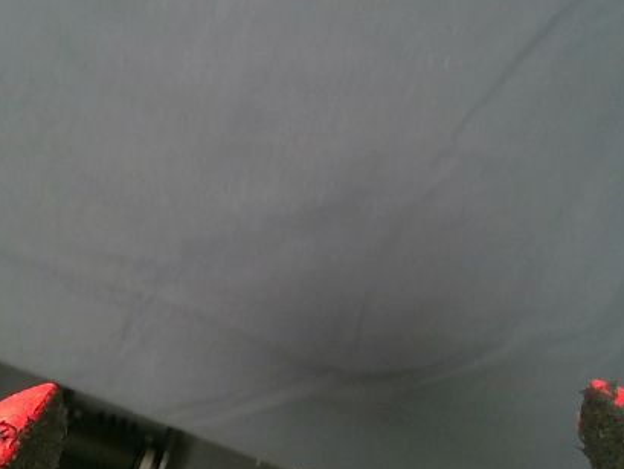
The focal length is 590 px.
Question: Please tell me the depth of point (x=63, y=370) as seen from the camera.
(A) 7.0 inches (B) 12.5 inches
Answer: B

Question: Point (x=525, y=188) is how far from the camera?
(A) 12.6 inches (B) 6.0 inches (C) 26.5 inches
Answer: A

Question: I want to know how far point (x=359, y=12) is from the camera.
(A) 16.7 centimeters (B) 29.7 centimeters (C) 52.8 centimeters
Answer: B

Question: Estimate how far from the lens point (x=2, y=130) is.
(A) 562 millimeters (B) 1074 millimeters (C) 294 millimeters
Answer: C

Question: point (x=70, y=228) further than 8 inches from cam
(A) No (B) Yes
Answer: B

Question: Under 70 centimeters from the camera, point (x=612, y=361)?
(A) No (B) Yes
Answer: B

